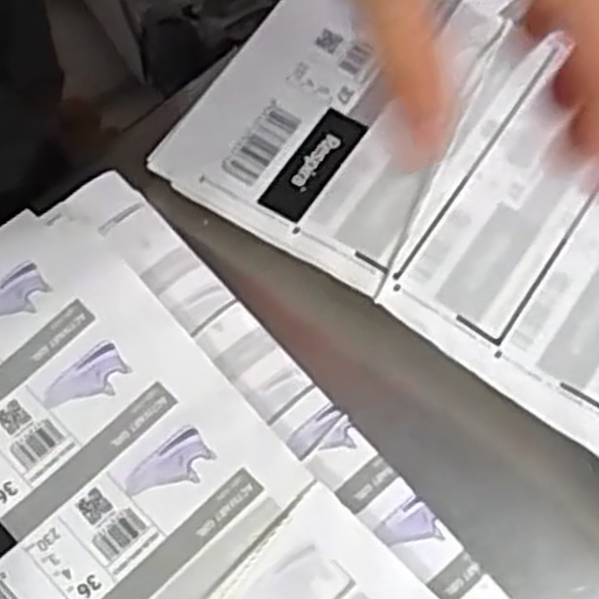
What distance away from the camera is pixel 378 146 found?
365mm

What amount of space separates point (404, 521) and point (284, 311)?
104 mm

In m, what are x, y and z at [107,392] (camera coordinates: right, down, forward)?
(-0.068, 0.033, 0.308)

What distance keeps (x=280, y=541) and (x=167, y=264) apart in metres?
0.11

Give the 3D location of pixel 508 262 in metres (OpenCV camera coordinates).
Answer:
(0.075, -0.012, 0.353)

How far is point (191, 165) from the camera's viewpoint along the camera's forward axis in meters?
0.36

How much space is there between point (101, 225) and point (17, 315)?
48 mm

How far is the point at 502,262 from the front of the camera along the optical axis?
0.35m

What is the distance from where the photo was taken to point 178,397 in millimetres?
310

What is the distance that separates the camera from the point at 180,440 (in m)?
0.30

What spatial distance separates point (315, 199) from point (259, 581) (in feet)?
0.48

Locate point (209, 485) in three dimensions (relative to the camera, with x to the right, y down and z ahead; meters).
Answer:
(-0.031, 0.064, 0.299)

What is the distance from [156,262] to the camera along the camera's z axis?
1.107 feet

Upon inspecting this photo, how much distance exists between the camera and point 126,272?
32.5 cm

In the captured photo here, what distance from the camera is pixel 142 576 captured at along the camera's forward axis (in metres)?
0.28

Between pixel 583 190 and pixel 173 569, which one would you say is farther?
pixel 583 190

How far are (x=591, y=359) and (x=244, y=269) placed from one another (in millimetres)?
134

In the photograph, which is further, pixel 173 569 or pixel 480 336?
pixel 480 336

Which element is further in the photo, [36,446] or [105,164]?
[105,164]

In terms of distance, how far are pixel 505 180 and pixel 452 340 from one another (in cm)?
7.3

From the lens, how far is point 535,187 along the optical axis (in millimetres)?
367
